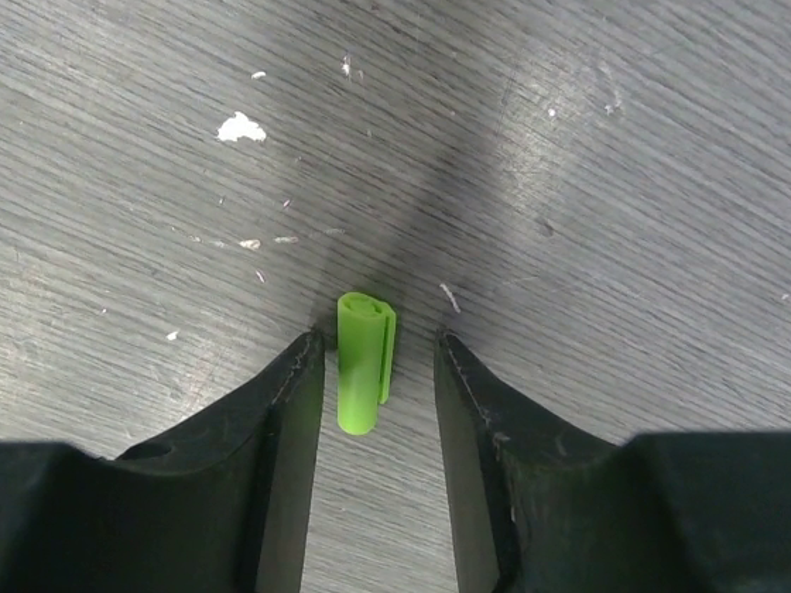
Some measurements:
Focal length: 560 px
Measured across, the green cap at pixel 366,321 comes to 0.5 inches.
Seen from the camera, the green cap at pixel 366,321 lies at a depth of 5.4 inches.
